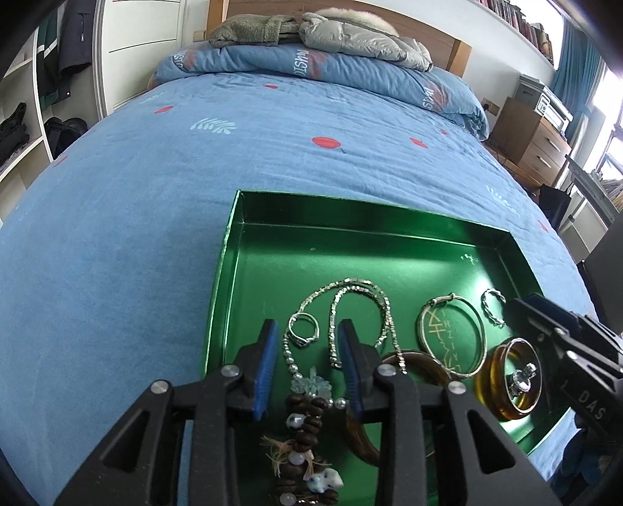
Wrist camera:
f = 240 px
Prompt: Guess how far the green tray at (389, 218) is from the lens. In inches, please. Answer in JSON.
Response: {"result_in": 7.6}

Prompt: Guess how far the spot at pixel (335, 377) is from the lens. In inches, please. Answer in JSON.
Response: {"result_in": 4.9}

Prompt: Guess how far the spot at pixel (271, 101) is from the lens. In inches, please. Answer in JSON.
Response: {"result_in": 17.3}

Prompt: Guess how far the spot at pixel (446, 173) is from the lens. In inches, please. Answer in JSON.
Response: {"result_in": 13.8}

